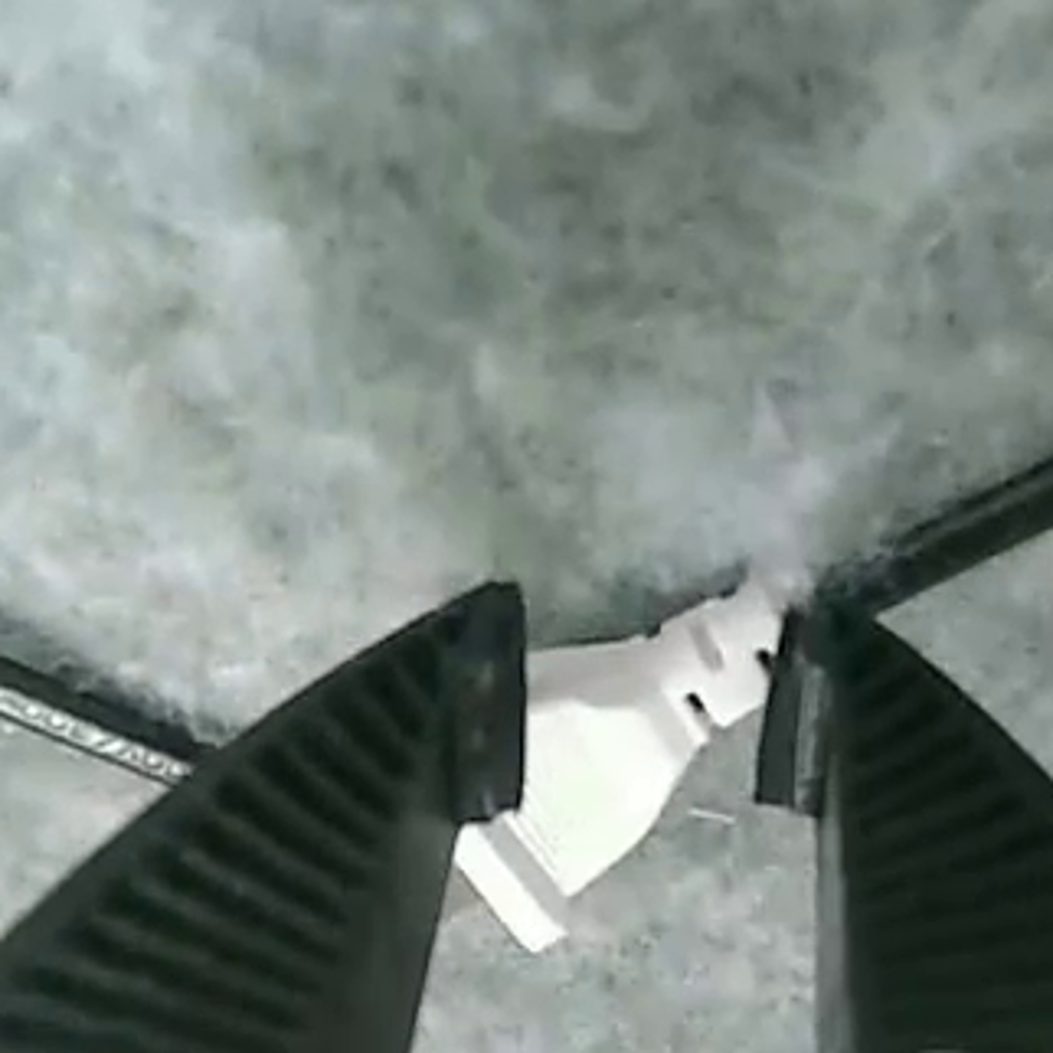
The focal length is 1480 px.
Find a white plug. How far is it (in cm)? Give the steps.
Pixel: (626, 711)
Opposite edges: (471, 883), (714, 600)
Apparent size = √((714 - 471)² + (883 - 600)²) = 373 px
Real size ≈ 3.3 cm
Depth = focal length × real size / apparent size = 1480 × 3.3 / 373 = 13.1 cm
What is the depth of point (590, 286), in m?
0.118
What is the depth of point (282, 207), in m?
0.117
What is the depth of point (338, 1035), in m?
0.085
